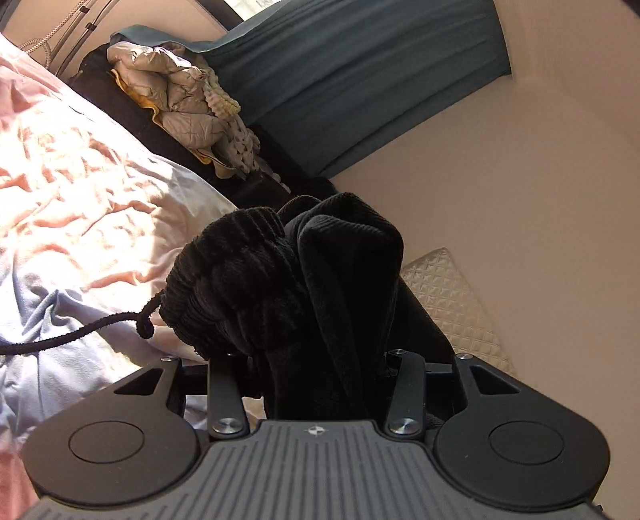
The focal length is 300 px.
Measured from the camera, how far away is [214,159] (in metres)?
1.096

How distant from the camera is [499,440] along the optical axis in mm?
48

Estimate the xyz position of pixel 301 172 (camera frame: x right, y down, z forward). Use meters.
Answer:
(-0.096, -0.613, 1.865)

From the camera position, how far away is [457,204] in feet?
4.606

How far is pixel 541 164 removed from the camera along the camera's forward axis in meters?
1.199

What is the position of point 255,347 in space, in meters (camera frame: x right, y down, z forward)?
(-0.020, 0.025, 0.091)

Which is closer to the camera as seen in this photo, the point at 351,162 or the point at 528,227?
the point at 528,227

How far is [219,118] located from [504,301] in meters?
1.377

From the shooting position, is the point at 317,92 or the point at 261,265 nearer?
the point at 261,265

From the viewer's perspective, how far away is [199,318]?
95 millimetres

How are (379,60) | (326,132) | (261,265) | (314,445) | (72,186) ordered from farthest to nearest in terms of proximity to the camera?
(326,132), (379,60), (72,186), (261,265), (314,445)

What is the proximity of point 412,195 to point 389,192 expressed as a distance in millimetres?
149

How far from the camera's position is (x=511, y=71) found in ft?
4.978

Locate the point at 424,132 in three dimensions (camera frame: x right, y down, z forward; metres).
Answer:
(0.713, -0.894, 1.749)

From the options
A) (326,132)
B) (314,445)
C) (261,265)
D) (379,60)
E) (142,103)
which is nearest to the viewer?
(314,445)

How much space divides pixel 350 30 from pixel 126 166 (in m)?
1.430

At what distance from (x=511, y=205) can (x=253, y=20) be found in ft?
5.048

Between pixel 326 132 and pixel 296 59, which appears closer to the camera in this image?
pixel 296 59

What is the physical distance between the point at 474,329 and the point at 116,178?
3.983 feet

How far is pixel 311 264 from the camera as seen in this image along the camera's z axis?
8.8cm

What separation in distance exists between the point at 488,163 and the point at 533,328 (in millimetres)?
942

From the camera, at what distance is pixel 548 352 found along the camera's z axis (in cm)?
87.0

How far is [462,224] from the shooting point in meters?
1.342
